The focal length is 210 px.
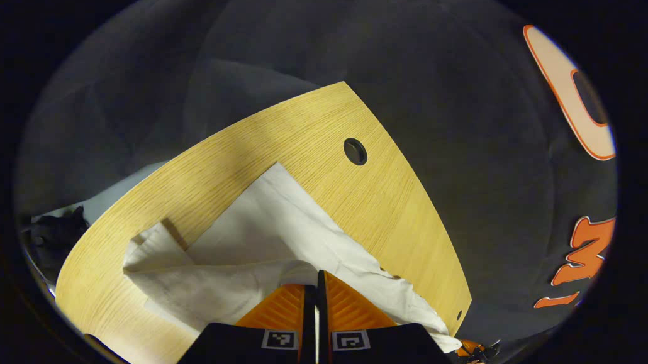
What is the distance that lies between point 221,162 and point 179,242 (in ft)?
0.37

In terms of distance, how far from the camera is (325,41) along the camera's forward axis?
0.961 ft

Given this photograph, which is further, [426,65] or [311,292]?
[426,65]

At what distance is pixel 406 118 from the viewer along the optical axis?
1.270 feet

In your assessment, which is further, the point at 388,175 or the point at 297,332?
the point at 388,175

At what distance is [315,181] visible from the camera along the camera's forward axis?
28.2 centimetres

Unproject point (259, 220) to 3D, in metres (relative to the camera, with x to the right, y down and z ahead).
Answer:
(-0.072, 0.049, 0.214)

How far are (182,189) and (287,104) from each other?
0.21 m

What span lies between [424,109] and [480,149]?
14.6cm

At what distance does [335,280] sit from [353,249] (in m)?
0.16

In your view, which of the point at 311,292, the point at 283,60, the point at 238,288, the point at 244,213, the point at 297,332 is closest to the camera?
the point at 297,332

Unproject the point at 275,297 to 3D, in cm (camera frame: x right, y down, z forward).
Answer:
(-2.7, 7.5, 9.5)

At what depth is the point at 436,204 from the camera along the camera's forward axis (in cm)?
47.7

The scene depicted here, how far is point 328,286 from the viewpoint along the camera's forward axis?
0.11 metres

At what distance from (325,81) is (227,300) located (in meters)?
0.47

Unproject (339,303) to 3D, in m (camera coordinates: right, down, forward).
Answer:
(0.009, 0.075, 0.091)

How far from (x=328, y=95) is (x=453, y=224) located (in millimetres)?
492

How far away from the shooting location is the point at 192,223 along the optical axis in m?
0.17

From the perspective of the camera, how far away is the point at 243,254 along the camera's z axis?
7.41 inches

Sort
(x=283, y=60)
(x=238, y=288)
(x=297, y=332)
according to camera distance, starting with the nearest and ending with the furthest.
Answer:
(x=297, y=332), (x=238, y=288), (x=283, y=60)

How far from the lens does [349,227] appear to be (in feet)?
0.96

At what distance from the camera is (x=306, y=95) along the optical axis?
1.067 feet

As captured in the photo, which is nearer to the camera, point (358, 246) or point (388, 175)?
point (358, 246)
